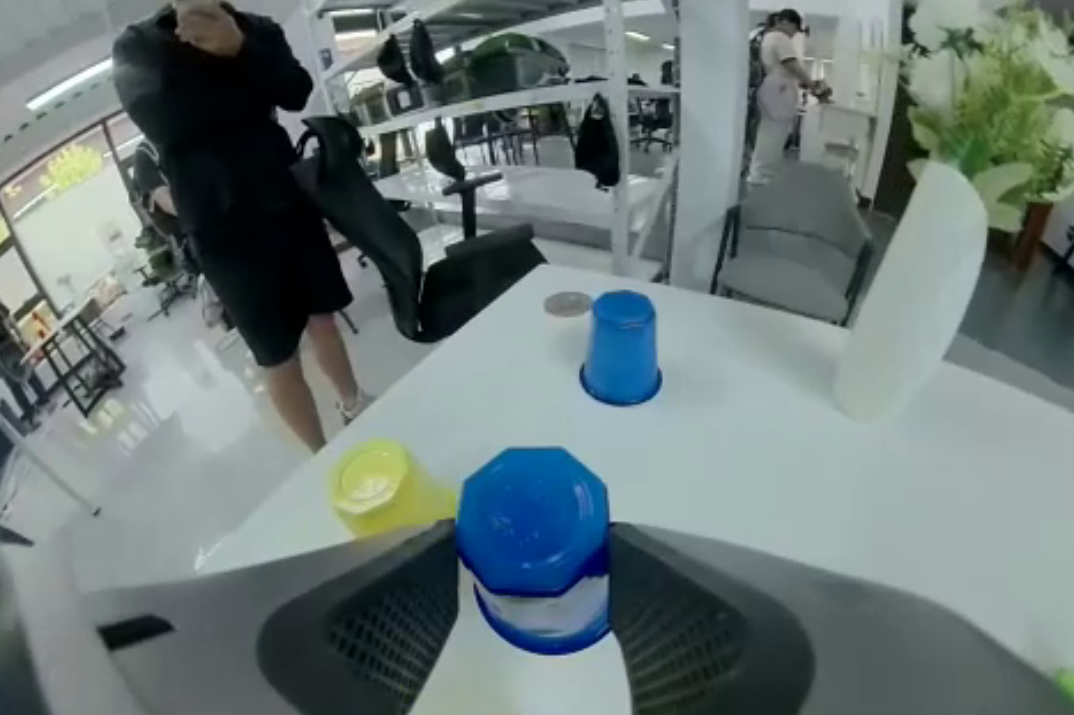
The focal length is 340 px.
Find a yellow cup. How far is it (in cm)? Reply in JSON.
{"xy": [378, 483], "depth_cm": 15.9}
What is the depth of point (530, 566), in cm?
9.7
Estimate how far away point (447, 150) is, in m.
1.296
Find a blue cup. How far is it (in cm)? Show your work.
Position in the image: (617, 373)
Edge pixels: (616, 402), (636, 292)
Span in the image = √((636 - 616)² + (402 - 292)²) = 112 px
True span ≈ 8.9 cm
Depth = focal length · true span / span in the image = 340 · 8.9 / 112 = 27.0 cm
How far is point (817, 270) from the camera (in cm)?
105.8
